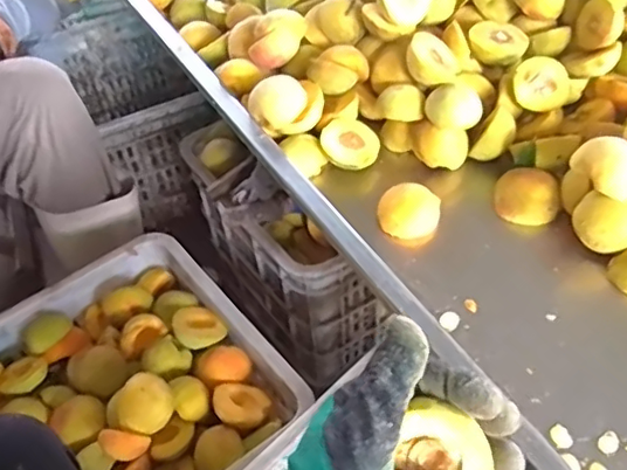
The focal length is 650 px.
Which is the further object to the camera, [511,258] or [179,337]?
[179,337]

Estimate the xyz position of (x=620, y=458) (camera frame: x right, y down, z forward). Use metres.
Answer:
(0.229, 0.167, 0.489)

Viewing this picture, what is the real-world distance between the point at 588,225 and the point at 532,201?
0.207 feet

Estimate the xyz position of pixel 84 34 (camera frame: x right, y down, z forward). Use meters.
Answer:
(-0.454, -0.398, 1.298)

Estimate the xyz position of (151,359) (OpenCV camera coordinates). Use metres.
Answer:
(-0.188, 0.144, 0.759)

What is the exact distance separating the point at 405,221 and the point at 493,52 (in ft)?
0.824

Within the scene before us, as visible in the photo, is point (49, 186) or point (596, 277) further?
point (49, 186)

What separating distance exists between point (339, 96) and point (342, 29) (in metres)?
0.087

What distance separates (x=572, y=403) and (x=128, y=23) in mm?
1156

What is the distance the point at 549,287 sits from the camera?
1.991ft

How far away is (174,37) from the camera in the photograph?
0.861 meters

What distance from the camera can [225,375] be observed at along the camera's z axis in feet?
2.433

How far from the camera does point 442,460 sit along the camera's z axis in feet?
1.121

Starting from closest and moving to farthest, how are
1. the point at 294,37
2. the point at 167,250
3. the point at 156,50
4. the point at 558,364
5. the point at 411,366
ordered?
the point at 411,366, the point at 558,364, the point at 294,37, the point at 167,250, the point at 156,50

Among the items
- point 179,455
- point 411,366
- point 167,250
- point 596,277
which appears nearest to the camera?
point 411,366

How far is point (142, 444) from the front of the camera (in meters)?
0.677

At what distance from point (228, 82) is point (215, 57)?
90 millimetres

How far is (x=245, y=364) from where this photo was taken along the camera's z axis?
0.751m

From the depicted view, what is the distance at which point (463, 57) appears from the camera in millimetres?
749

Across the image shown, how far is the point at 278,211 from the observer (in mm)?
881

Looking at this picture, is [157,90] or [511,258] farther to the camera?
[157,90]

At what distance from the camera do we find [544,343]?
56.4 centimetres

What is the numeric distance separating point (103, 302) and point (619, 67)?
0.687 metres
